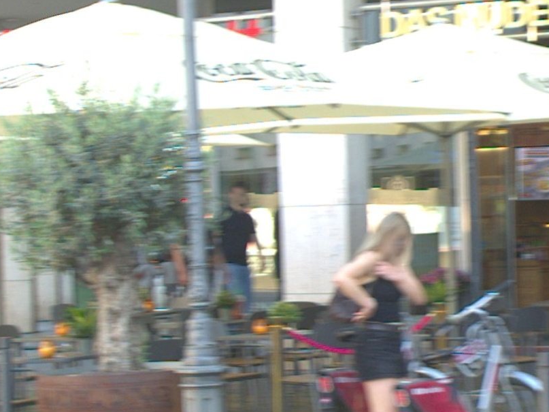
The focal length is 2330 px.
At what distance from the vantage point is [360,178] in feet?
74.6

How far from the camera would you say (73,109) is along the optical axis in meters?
12.7

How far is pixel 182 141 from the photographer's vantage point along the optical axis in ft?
41.4

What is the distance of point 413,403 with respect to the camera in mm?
11897

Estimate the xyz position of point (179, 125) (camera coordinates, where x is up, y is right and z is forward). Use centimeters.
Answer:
(43, -51, 1249)

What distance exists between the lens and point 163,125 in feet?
40.9

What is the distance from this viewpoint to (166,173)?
12.5 m

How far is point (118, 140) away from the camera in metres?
12.5

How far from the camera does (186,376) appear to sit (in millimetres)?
12543

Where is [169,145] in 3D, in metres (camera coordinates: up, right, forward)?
(0.32, -0.56, 12.48)

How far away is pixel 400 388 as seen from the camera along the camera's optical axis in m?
12.6
